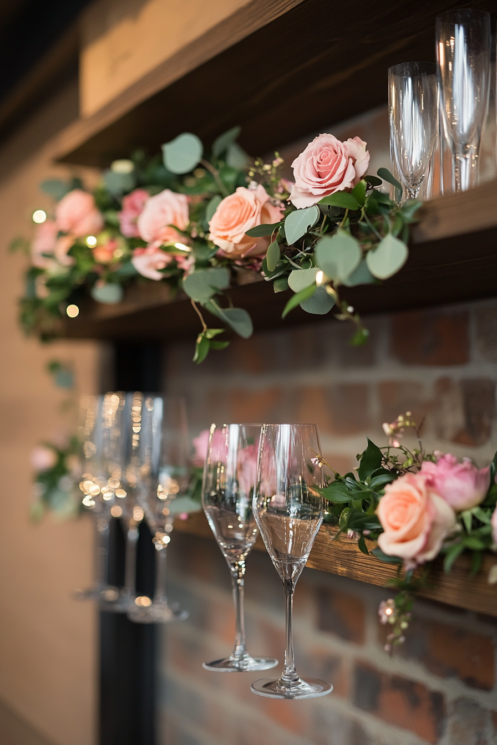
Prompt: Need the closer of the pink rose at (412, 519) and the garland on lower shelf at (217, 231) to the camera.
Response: pink rose

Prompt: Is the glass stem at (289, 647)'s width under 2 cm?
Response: Yes.

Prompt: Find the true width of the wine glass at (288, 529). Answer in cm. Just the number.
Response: 5.5

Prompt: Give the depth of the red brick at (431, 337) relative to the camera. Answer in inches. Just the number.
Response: 49.8

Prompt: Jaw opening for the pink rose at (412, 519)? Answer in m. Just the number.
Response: 0.062

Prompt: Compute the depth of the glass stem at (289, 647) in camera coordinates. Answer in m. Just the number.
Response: 1.112

